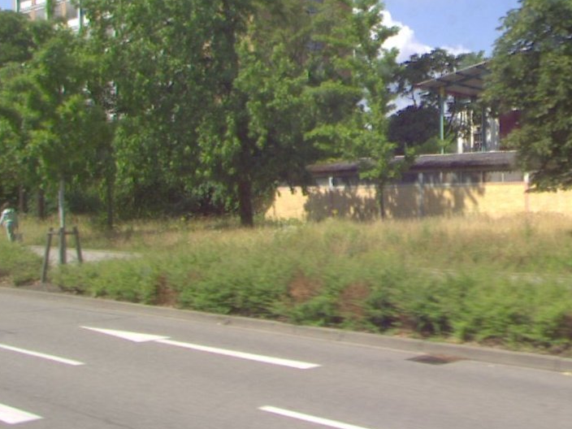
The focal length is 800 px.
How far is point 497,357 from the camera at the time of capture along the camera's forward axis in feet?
27.6

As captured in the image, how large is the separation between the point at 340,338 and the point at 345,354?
945mm

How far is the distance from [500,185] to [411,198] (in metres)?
4.62

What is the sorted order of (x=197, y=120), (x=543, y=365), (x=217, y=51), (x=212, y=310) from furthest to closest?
(x=217, y=51)
(x=197, y=120)
(x=212, y=310)
(x=543, y=365)

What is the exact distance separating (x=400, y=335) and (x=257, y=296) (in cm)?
281

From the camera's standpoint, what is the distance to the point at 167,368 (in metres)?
8.52

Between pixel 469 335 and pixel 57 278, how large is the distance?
1006cm

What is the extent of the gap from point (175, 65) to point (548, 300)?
78.0 ft

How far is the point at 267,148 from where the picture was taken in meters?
29.9

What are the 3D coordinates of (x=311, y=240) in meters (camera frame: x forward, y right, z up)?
(21.64, 0.74, -0.69)

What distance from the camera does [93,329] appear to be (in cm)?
1157

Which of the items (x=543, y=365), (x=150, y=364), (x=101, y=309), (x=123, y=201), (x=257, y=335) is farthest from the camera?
(x=123, y=201)

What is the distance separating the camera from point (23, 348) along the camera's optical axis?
10.1m

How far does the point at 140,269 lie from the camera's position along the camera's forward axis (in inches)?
567

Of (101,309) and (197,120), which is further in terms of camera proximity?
(197,120)

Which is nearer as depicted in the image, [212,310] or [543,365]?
[543,365]

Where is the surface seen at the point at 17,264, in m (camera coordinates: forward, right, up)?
(19.01, -5.98, -1.09)

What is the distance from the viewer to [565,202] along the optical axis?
3097 centimetres

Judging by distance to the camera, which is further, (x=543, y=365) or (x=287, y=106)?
(x=287, y=106)

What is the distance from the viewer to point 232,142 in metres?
28.3

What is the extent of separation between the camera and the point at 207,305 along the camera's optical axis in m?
12.7

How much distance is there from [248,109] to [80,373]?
21.4 metres

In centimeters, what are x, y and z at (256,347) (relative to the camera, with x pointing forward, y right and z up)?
(982, -33, -155)
